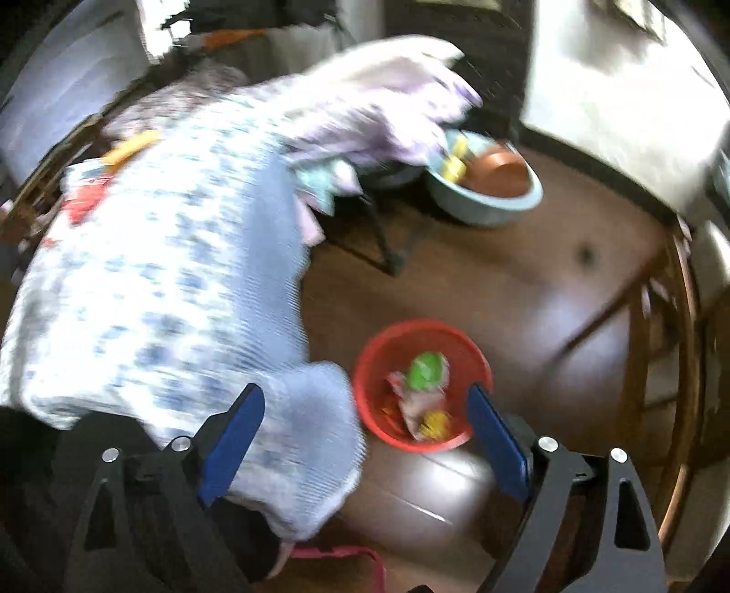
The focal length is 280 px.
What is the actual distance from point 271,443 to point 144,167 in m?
0.348

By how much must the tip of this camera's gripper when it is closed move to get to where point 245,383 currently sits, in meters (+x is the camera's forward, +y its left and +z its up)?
(0.067, 0.094, -0.019)

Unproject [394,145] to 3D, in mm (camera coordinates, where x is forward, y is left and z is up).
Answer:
(399, -45, 269)

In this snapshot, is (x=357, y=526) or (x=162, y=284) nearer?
(x=162, y=284)

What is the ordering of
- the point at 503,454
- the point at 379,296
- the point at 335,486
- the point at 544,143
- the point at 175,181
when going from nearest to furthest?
1. the point at 503,454
2. the point at 175,181
3. the point at 335,486
4. the point at 379,296
5. the point at 544,143

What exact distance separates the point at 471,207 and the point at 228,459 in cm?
78.2

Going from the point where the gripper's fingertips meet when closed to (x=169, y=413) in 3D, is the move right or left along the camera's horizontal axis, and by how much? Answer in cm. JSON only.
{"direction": "left", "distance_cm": 11.6}

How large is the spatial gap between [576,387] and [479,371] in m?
0.360

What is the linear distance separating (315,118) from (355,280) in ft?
1.378

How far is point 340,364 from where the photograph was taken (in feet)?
2.056

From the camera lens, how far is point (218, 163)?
25.8 cm

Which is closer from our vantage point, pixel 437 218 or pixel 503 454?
pixel 503 454

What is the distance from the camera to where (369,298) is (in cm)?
70.3

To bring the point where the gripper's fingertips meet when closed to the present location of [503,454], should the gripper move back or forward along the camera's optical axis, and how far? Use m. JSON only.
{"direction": "back", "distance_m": 0.055}

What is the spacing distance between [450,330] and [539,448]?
391mm

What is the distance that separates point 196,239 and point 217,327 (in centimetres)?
7.7

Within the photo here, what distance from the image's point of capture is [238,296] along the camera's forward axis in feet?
0.885

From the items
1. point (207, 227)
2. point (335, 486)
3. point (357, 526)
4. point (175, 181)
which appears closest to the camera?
point (175, 181)

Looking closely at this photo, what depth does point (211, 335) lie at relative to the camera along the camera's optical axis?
0.649 feet

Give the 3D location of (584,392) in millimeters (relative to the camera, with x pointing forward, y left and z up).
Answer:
(520, -538, -202)

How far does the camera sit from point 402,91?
0.414 metres

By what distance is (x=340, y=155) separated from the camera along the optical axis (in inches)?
17.89

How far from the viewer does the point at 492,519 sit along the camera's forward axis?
42.0cm

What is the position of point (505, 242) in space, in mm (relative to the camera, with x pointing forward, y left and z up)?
(760, -419, 208)

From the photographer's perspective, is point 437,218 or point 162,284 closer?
point 162,284

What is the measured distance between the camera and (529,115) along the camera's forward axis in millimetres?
901

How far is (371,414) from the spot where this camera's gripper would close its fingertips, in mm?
304
